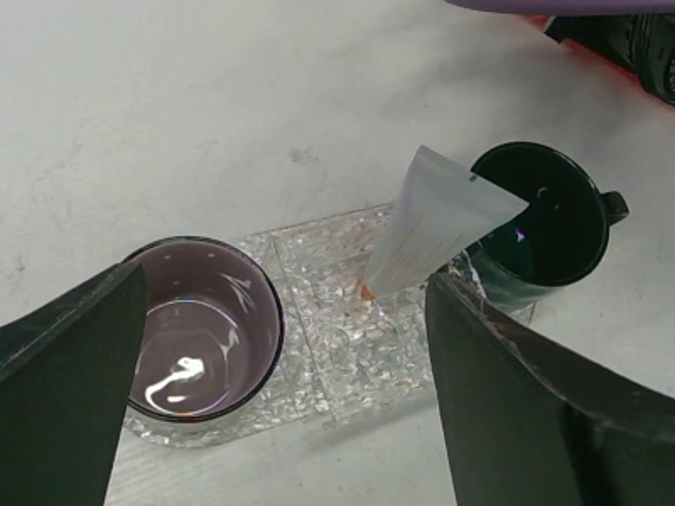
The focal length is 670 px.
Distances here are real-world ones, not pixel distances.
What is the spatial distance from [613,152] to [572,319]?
0.482 feet

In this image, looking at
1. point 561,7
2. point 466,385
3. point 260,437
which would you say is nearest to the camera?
point 466,385

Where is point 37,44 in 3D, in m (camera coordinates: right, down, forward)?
(-0.206, -0.143, 0.437)

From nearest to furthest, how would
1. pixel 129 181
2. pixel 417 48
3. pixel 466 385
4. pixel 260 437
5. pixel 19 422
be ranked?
pixel 19 422
pixel 466 385
pixel 260 437
pixel 129 181
pixel 417 48

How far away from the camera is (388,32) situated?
1.674ft

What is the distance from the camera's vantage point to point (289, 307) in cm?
41.5

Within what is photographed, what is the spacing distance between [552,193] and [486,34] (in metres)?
0.185

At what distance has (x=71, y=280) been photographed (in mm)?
391

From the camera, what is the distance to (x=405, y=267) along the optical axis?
0.348m

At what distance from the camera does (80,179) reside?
1.356 feet

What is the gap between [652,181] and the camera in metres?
0.519

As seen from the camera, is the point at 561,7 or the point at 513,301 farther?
the point at 513,301

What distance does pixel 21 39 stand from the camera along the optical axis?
436 mm

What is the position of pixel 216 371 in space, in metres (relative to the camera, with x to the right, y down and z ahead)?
(-0.069, 0.068, 0.383)

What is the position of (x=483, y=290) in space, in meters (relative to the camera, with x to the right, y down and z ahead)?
(0.079, 0.020, 0.366)

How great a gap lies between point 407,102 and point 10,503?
0.441 meters

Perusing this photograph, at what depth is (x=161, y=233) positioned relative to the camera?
1.359ft

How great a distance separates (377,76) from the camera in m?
0.493

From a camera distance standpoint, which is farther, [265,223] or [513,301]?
[265,223]

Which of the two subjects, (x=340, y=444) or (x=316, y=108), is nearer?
(x=340, y=444)

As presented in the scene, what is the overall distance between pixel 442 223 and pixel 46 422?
225 mm

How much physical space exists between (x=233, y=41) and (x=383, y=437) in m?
0.292

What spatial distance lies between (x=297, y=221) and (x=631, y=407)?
0.368 metres
